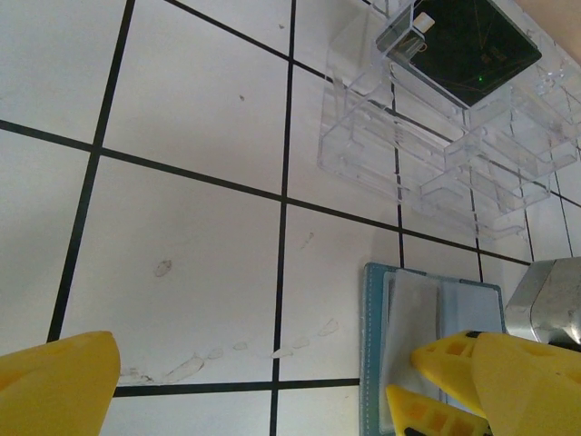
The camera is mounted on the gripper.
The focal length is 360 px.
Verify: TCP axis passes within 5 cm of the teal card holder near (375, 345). nope
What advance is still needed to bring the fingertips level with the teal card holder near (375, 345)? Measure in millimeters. 92
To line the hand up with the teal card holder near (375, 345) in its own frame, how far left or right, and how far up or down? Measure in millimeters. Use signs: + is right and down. 51, 93
